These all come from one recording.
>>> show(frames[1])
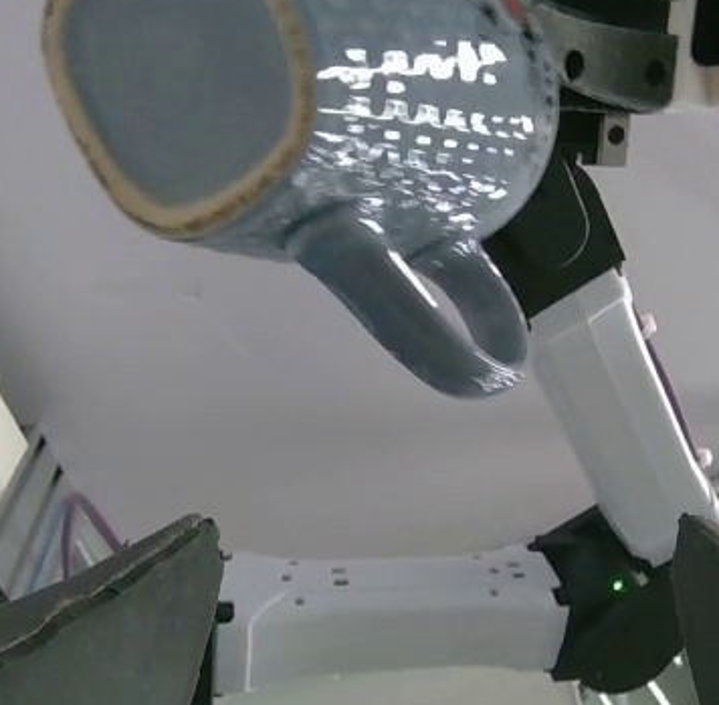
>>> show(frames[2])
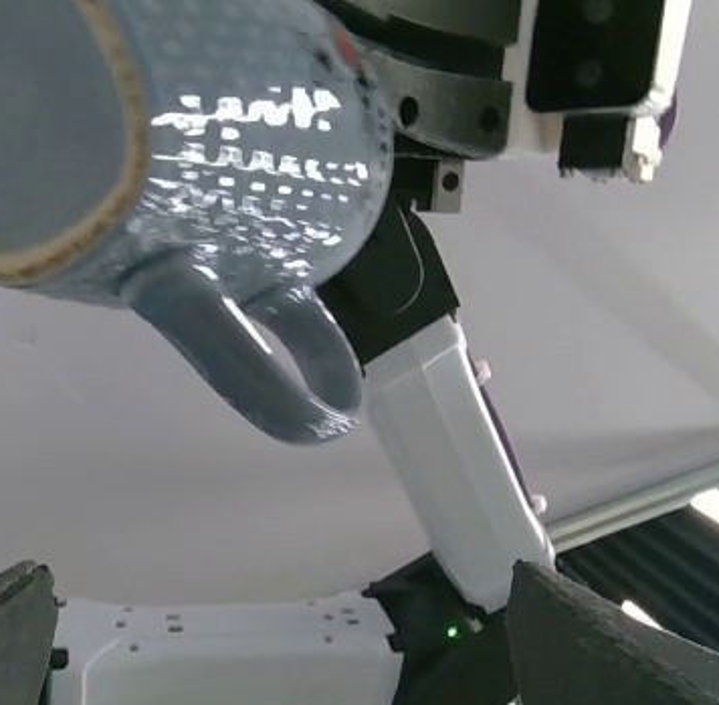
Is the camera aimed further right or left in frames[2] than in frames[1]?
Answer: right
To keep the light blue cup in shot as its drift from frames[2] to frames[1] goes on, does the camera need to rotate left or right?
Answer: right
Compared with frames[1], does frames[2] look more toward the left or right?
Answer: right
